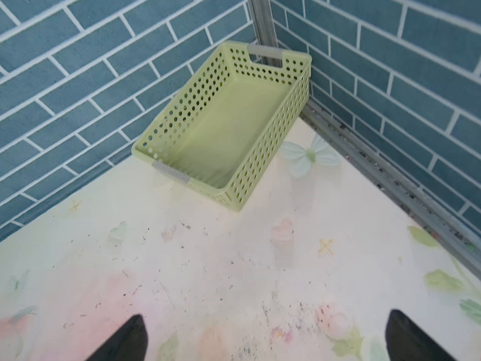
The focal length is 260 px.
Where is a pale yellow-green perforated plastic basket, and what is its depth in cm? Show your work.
Position in the image: (210, 141)
Edge pixels: (186, 83), (281, 141)
Span in the image = √((281 - 186)² + (141 - 83)²) = 111 px
Physical span ≈ 22.2 cm
Distance = focal length × physical span / span in the image = 260 × 22.2 / 111 = 52.0 cm
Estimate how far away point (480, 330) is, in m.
0.293
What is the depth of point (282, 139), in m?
0.482
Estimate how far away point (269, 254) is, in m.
0.390
